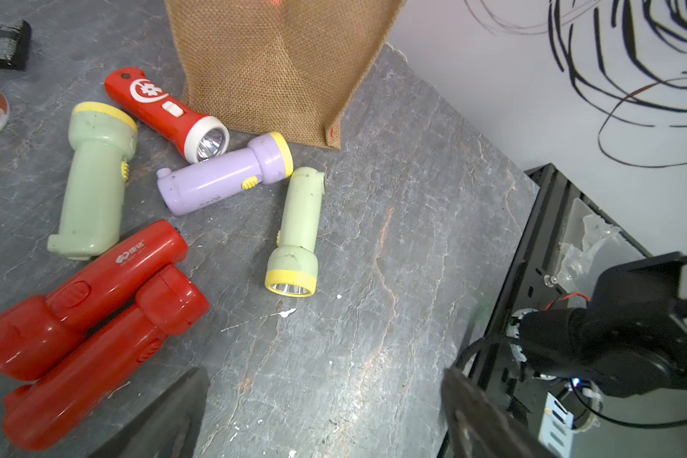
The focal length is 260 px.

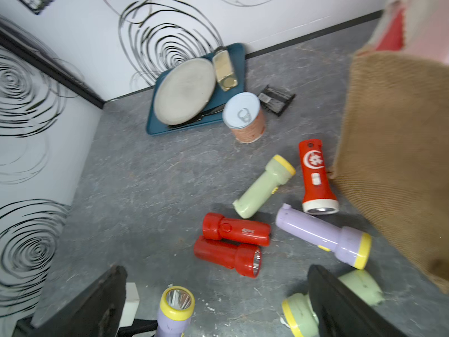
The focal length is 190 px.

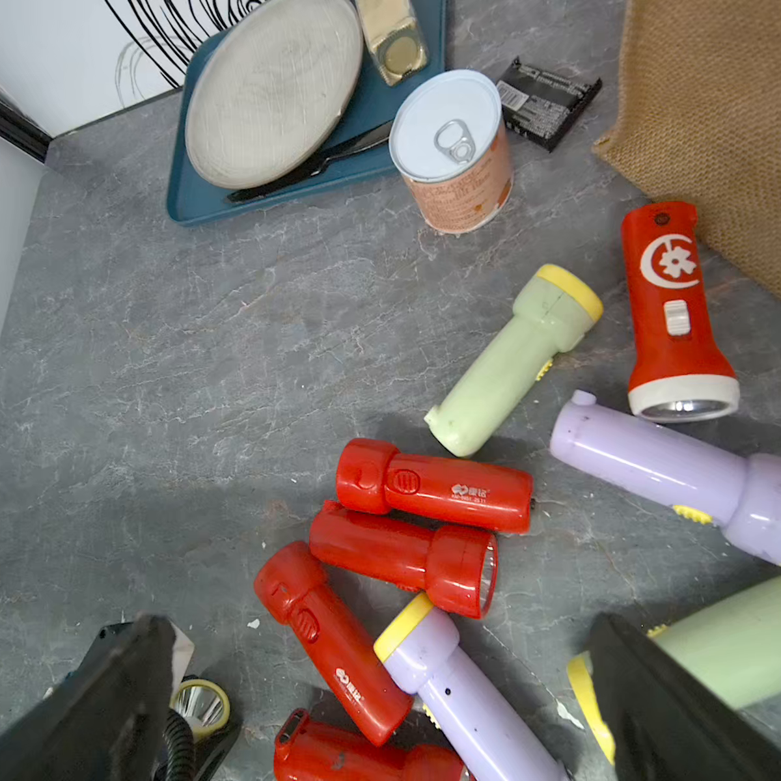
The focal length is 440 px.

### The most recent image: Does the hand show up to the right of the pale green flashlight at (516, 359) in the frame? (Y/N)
N

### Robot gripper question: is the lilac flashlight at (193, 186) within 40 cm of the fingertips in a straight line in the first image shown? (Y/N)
Y

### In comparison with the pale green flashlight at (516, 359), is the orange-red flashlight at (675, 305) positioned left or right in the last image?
Right

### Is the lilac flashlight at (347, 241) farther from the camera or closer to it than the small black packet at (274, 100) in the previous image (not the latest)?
Closer

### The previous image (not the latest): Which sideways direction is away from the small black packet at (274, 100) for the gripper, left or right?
Left

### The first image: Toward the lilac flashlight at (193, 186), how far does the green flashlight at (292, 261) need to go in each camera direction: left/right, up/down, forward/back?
Left: 8.8 cm, then up: 6.1 cm, then forward: 0.8 cm

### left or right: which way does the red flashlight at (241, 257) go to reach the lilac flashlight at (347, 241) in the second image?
Right

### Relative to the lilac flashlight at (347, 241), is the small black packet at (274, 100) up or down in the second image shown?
Up

